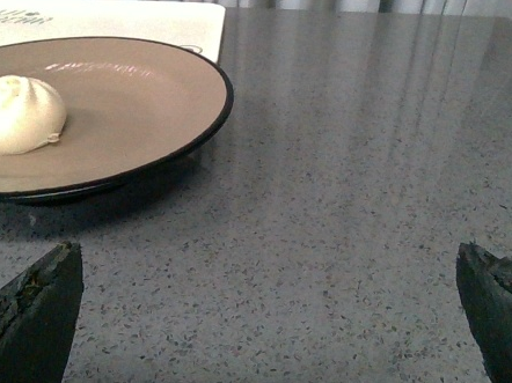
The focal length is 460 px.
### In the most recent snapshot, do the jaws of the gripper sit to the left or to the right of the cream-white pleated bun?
Right.

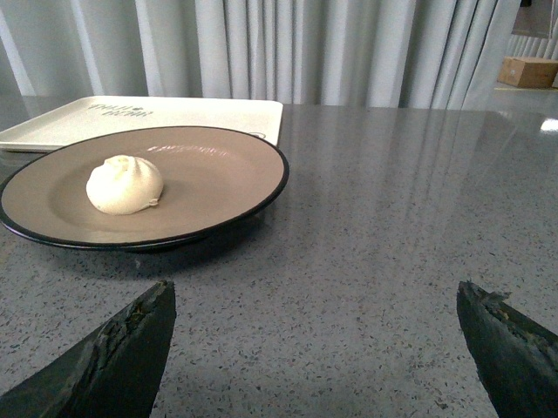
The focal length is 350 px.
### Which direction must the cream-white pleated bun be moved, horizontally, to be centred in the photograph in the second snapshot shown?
Right.

